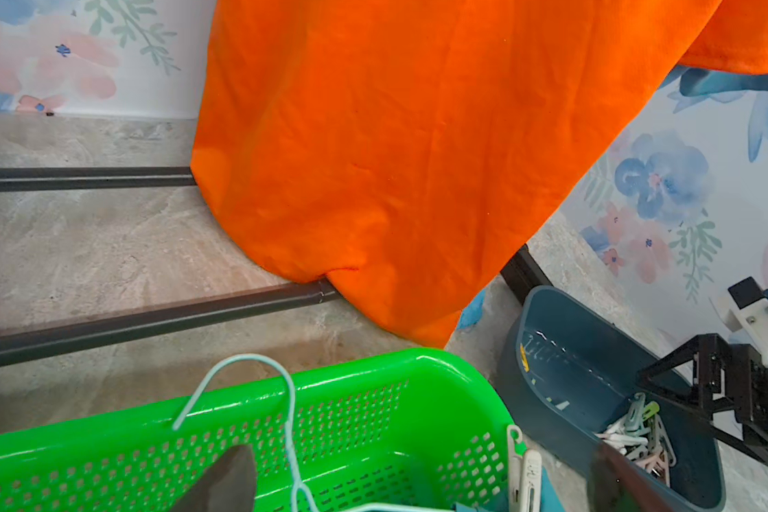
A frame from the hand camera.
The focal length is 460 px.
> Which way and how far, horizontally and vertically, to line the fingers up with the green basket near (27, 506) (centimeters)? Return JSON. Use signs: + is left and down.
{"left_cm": 20.2, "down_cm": 14.9}
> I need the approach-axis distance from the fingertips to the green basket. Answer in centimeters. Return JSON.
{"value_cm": 8.1}
